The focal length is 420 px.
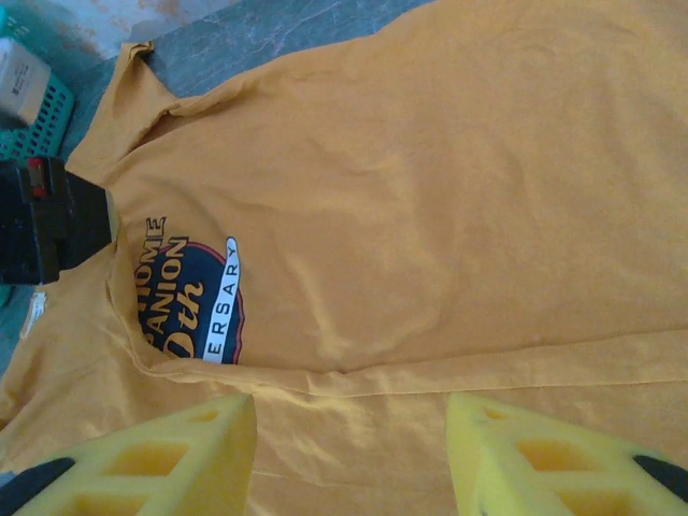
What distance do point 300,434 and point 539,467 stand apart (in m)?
0.209

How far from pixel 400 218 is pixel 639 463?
0.217 metres

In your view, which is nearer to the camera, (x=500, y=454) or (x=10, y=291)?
(x=500, y=454)

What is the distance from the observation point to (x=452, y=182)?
10.31 inches

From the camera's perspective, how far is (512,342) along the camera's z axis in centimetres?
21.8

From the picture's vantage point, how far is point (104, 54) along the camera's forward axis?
0.527 meters

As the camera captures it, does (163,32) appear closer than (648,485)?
No

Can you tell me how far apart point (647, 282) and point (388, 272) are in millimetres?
134

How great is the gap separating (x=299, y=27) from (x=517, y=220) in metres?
0.272

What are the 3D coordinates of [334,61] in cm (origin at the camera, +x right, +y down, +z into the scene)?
(-1.1, -15.7, 34.2)

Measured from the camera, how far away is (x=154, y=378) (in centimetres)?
30.3

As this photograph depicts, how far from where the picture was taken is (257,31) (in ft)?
1.323

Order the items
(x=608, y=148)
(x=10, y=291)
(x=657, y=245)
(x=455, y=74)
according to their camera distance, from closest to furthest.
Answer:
(x=657, y=245), (x=608, y=148), (x=455, y=74), (x=10, y=291)

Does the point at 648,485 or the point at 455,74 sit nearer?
the point at 648,485

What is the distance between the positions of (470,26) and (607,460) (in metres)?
0.302

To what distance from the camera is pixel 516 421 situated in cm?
7.3

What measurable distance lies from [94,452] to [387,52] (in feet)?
1.056

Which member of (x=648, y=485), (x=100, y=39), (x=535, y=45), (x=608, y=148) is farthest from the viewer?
(x=100, y=39)

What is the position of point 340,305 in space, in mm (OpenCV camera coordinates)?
(-5, 33, 271)

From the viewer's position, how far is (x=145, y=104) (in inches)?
17.91

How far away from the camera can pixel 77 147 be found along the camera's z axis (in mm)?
495

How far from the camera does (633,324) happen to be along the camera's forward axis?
0.197m

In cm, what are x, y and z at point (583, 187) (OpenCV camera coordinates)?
(12.7, -3.6, 22.5)
